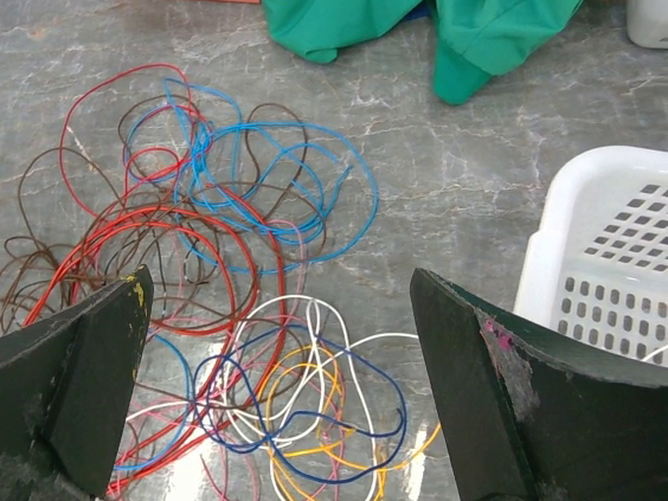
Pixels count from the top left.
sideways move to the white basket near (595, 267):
0.217 metres to the right
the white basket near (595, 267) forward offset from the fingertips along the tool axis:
0.098 metres
